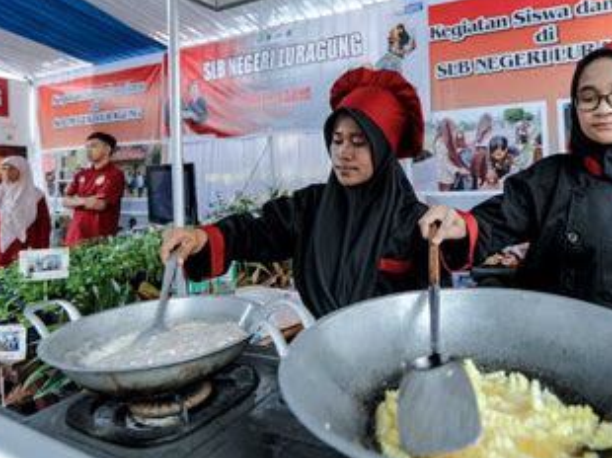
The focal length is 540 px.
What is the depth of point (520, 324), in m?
0.867
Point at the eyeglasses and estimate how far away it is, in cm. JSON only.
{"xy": [609, 97], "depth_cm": 113.3}
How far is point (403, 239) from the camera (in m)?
1.416
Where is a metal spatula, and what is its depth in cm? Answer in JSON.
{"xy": [437, 391], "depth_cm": 71.5}
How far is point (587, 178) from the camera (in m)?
1.229
